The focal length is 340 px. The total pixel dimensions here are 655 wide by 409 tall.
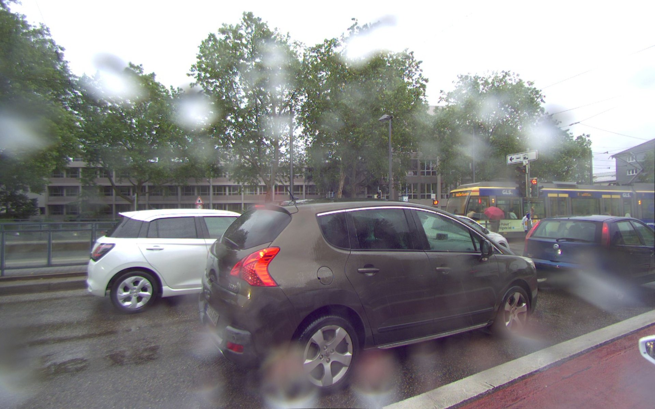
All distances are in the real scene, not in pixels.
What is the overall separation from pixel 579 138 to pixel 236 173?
226ft

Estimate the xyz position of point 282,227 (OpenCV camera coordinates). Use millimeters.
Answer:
(-386, 163, 2753)

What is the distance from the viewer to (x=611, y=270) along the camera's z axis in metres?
5.68

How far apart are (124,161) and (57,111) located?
20882 millimetres

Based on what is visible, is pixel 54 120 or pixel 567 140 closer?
pixel 54 120

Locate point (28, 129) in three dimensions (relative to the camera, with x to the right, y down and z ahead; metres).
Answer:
(-21.85, -5.39, 24.32)

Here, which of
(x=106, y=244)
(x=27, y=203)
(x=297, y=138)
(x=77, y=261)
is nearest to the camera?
(x=106, y=244)

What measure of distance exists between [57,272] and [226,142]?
3146cm

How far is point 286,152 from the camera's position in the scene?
38.6 meters

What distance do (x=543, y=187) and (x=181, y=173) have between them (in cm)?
4705

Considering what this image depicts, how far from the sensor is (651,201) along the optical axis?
2185cm

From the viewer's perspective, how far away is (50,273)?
6640 millimetres

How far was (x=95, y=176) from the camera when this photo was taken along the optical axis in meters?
58.2

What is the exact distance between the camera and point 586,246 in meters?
5.84

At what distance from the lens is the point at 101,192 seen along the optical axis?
55136 millimetres

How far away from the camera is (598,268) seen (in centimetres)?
568

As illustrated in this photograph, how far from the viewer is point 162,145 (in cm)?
4456

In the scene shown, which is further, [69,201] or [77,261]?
[69,201]

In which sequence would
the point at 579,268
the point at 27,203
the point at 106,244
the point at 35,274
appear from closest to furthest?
the point at 106,244 < the point at 579,268 < the point at 35,274 < the point at 27,203

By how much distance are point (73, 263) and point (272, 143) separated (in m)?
29.7

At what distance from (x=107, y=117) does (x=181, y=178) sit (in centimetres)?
1226

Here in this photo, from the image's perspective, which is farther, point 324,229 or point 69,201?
point 69,201

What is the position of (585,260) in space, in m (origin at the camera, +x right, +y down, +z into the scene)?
(4.44, 0.90, 5.83)
